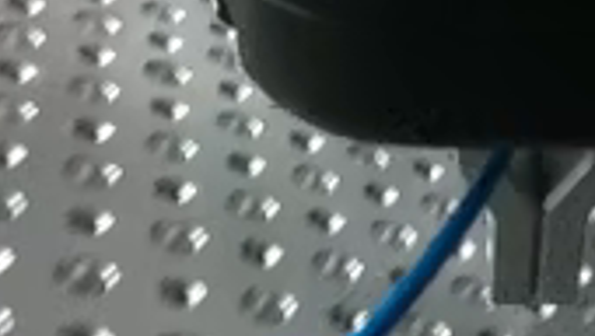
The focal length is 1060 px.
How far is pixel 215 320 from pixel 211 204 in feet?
0.103

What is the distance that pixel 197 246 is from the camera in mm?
183

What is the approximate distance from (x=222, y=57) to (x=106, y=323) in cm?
9.8

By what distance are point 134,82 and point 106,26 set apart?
0.025 metres

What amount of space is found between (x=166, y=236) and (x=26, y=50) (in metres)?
0.057

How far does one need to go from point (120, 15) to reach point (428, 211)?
0.267 feet

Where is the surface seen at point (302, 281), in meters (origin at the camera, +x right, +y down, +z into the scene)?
(0.001, 0.019, 0.183)

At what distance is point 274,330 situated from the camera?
0.169 metres

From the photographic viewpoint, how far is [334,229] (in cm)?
20.4

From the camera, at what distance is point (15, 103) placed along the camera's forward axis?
0.200m

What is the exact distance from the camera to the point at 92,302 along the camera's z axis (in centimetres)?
16.2

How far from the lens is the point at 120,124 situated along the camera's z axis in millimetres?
206

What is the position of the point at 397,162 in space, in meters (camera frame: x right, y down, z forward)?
(0.021, -0.001, 0.230)

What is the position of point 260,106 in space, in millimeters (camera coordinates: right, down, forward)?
(-8, -13, 231)

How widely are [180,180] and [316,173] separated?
0.032 metres

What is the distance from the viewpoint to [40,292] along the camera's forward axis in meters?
0.160

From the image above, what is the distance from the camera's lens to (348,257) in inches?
7.63

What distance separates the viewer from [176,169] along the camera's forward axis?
7.83 inches
